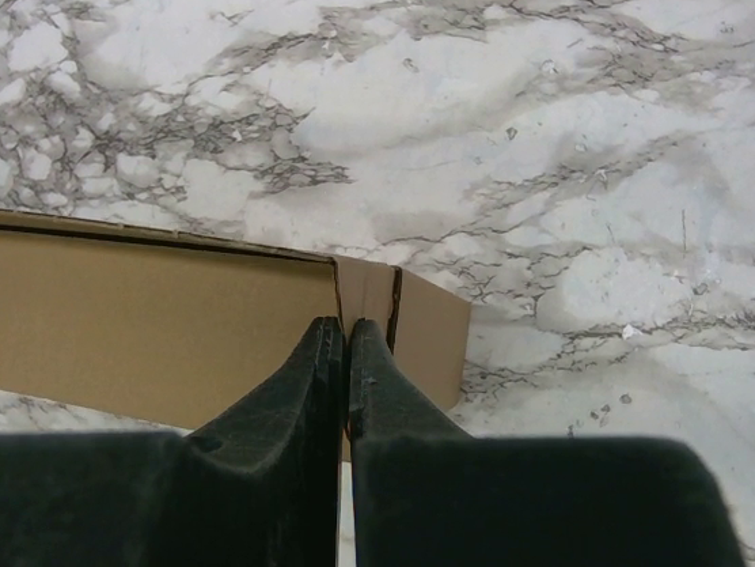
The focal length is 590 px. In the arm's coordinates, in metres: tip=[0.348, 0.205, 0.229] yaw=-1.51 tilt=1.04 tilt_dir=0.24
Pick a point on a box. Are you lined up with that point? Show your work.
Box: pixel (116, 318)
Where the gripper would land if lowered vertically: (452, 337)
Error right in the picture: about -0.096 m
Error up in the picture: about 0.006 m
Picture right, in the arm's axes = (cos(yaw), sin(yaw)) = (cos(-1.51), sin(-1.51)) = (0.061, -0.998)
Picture up, in the arm's axes = (-sin(yaw), cos(yaw)) = (0.998, 0.061)
Move = error right * picture right + error up * picture up = -0.096 * (0.061, -0.998) + 0.006 * (0.998, 0.061) = (0.000, 0.096) m
New position = tip + move = (0.348, 0.205) + (0.000, 0.096) = (0.348, 0.301) m
Distance to move = sqrt(0.000^2 + 0.096^2) = 0.096 m
Lined up (within 0.02 m)? 0.096 >= 0.02, so no
